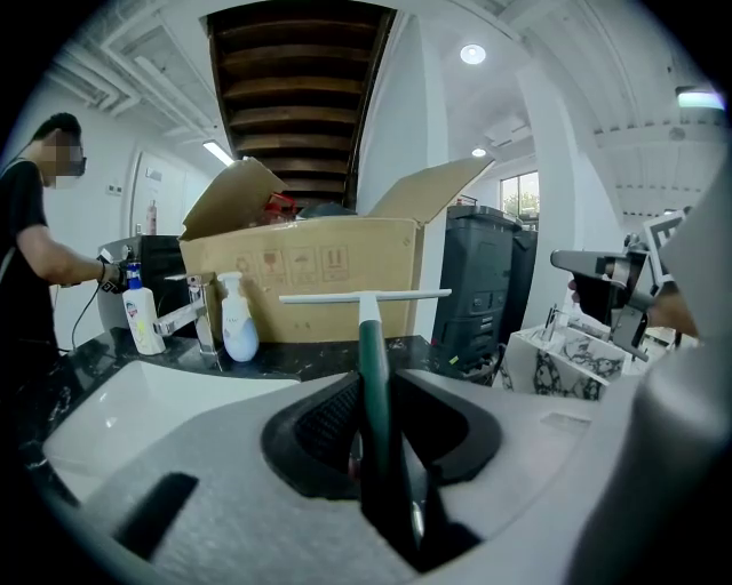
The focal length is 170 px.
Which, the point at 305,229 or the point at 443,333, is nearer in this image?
the point at 305,229

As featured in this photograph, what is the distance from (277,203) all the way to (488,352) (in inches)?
56.38

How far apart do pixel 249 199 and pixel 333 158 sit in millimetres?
1621

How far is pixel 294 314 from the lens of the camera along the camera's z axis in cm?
34.4

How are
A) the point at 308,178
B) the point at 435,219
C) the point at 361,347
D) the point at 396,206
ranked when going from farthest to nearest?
the point at 308,178 → the point at 396,206 → the point at 435,219 → the point at 361,347

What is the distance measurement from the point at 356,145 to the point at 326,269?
170.6cm

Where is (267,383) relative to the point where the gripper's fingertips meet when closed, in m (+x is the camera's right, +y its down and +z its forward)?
(-0.178, 0.102, 0.130)

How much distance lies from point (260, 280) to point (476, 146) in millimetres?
6733

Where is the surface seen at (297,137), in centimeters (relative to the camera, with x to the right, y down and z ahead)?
(-68.9, -144.7, 125.4)

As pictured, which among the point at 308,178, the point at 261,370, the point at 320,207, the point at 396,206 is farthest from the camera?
the point at 308,178

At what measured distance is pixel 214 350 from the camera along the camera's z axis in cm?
27.2

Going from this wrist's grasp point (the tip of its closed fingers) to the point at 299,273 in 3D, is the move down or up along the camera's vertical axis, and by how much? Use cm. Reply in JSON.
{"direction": "up", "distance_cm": 8.3}

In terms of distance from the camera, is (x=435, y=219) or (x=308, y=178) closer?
(x=435, y=219)

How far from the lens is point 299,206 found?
199.1 centimetres

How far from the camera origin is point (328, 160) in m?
1.575

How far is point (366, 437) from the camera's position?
0.281 ft

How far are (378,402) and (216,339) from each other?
37.8 centimetres

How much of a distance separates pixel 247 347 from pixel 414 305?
1.891 feet

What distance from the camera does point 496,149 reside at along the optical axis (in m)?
3.745

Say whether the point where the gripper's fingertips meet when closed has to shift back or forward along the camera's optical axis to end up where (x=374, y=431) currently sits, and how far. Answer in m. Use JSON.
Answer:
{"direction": "back", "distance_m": 0.024}

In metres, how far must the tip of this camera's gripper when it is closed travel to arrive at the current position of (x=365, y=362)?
0.012

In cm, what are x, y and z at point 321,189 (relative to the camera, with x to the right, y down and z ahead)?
(-57.2, -118.6, 183.0)

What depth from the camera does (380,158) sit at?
1131mm

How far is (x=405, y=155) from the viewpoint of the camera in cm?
71.4

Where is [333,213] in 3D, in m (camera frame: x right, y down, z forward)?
(-0.257, -0.531, 1.125)

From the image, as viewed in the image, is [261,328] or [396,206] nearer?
[261,328]

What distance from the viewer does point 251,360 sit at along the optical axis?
28.6cm
